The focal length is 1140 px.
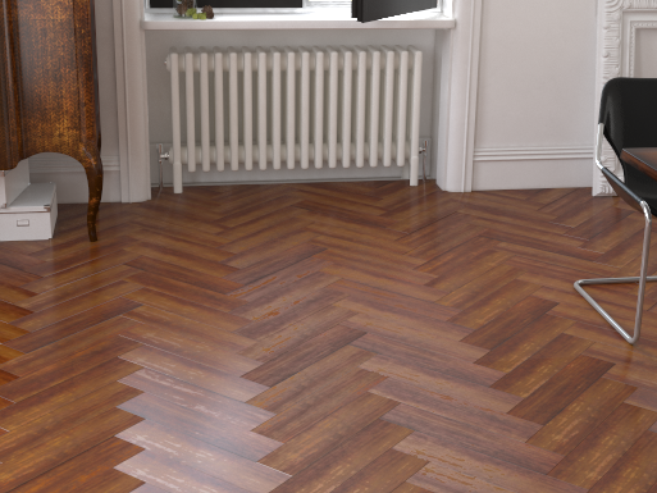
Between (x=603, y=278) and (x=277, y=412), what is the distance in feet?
5.80

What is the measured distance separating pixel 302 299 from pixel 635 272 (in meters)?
1.47

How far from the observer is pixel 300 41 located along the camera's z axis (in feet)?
19.7

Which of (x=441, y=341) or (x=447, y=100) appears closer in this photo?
(x=441, y=341)

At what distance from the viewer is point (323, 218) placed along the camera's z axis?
5.51 metres

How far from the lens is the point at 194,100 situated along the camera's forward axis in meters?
5.74

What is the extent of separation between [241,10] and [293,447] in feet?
9.87

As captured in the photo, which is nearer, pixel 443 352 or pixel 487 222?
pixel 443 352

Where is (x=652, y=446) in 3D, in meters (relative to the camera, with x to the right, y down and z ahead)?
(0.98, 0.60, 3.42)

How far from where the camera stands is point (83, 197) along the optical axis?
568 centimetres

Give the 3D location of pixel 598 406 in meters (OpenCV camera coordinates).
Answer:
(0.87, 0.52, 3.66)

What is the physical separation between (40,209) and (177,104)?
3.24 ft

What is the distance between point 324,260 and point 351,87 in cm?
127

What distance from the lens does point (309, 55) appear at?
5.76 m

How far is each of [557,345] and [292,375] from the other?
3.26ft

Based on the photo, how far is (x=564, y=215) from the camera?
18.4 ft

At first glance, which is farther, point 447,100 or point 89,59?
point 447,100

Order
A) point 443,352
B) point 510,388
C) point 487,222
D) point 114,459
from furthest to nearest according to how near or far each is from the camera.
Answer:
point 487,222, point 443,352, point 510,388, point 114,459

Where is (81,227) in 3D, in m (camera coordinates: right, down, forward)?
(-1.15, -0.09, 5.32)

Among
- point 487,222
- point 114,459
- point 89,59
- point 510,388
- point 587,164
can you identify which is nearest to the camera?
point 114,459

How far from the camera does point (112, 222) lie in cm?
541

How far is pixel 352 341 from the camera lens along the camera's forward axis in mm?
4130

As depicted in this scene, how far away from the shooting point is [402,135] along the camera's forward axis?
5.97 meters
